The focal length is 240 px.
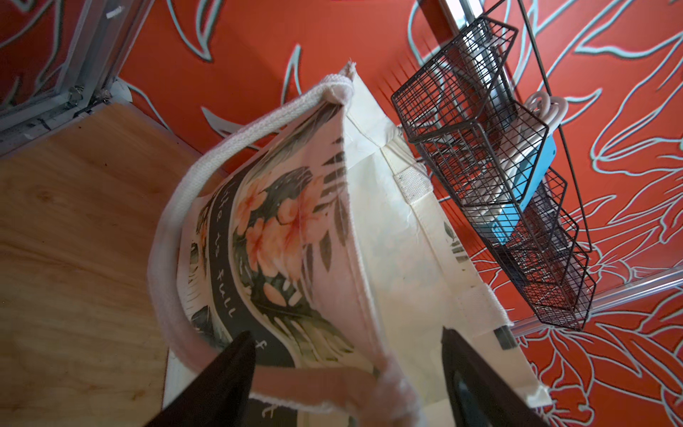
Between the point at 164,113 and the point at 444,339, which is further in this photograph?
the point at 164,113

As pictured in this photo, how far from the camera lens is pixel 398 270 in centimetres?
28.4

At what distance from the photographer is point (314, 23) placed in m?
0.30

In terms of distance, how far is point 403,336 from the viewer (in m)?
0.25

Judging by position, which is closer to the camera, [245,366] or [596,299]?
[245,366]

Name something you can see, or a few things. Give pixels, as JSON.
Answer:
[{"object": "dark floral panel", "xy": [273, 236]}]

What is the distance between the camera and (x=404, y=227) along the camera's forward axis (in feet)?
0.98

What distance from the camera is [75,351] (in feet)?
0.60

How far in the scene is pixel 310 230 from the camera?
0.11m

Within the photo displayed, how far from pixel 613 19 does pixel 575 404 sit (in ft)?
2.87

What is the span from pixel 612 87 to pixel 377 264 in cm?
43.6

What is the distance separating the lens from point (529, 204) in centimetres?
44.8

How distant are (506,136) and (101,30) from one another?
0.49m

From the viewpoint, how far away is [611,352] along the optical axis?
66.4 cm

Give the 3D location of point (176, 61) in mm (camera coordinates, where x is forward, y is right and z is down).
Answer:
(311, -221, -176)

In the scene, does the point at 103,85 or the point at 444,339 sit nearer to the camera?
the point at 444,339

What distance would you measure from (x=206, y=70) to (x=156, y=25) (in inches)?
2.46

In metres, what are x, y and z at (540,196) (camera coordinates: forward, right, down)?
(0.442, 0.360, -0.016)
